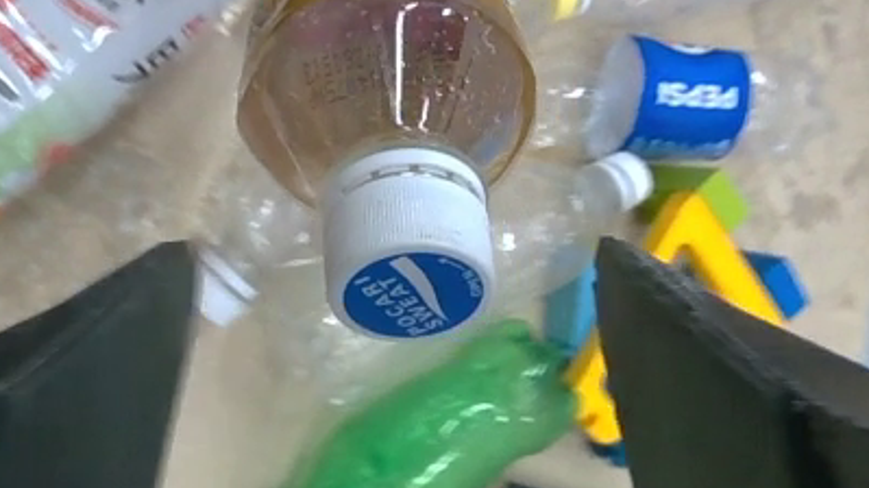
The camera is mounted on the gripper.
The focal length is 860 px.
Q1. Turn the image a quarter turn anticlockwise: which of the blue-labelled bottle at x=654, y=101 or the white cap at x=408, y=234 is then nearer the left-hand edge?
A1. The blue-labelled bottle.

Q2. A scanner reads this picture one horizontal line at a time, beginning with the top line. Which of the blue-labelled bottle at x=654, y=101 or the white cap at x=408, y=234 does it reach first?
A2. The blue-labelled bottle.

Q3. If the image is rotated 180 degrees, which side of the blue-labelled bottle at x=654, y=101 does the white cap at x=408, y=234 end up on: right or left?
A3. Right.

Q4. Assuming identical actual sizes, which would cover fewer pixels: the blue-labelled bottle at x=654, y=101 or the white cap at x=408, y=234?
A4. The blue-labelled bottle.

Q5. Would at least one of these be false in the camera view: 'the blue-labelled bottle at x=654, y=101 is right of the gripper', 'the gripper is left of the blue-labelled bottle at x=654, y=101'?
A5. No.

